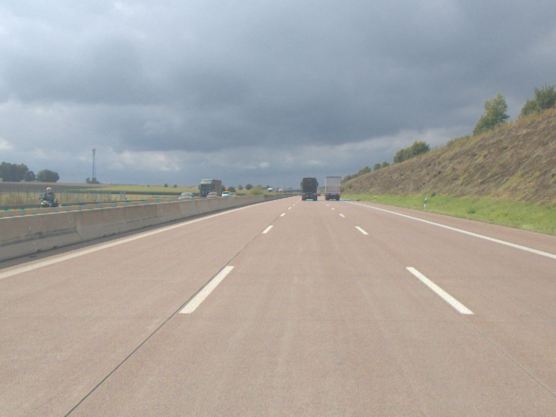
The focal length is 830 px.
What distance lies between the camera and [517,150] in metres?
77.1

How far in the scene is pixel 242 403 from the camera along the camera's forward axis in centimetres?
597

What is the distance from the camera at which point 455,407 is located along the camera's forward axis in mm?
5835

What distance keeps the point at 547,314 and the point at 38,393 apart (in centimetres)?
631

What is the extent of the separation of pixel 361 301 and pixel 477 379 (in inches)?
178

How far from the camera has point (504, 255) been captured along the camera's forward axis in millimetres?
19140

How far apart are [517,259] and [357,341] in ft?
35.9

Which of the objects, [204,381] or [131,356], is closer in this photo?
[204,381]

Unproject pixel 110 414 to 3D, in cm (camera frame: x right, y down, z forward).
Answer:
(-114, 134, 576)

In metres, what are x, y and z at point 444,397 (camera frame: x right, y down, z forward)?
(1.23, 1.34, 6.09)

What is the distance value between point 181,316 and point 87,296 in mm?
2353

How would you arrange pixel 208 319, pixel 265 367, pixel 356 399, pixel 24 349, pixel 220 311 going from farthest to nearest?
pixel 220 311 > pixel 208 319 > pixel 24 349 > pixel 265 367 > pixel 356 399

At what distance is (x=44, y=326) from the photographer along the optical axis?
9.25 metres

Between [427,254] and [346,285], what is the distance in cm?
655

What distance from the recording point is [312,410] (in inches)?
225

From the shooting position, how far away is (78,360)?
7478 millimetres

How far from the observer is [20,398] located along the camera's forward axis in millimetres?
6138

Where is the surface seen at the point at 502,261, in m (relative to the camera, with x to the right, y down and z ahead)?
(4.82, 1.10, 17.49)

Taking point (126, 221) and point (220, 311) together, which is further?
point (126, 221)

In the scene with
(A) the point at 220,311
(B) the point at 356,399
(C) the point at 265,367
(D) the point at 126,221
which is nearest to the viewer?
(B) the point at 356,399

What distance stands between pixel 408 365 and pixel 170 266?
9.63 meters

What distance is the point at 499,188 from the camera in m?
63.1

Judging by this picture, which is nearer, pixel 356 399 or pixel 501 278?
pixel 356 399
